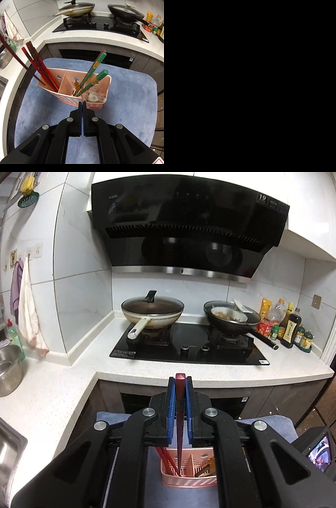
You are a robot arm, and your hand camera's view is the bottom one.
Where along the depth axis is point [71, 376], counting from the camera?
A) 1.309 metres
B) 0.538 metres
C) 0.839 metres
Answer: B
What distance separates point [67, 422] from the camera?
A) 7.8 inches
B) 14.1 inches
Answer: B
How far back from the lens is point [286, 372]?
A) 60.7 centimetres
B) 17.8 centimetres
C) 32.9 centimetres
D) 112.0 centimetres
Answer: A
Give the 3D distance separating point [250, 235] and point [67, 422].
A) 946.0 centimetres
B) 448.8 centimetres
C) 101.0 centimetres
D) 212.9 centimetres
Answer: C
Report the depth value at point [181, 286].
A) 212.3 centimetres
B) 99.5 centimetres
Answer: B
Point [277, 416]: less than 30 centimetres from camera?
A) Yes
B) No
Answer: B
